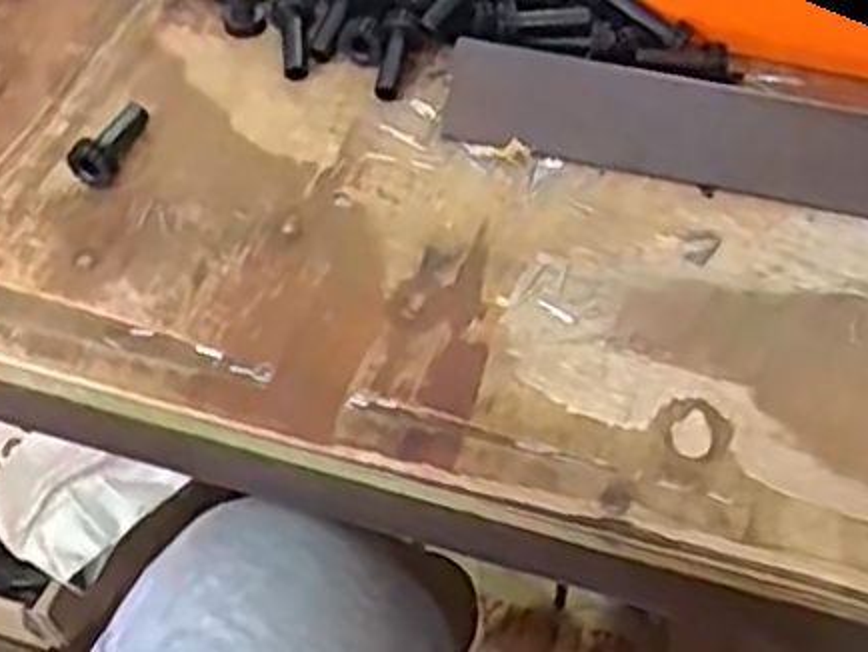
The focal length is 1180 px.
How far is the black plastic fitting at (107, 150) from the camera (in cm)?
45.4
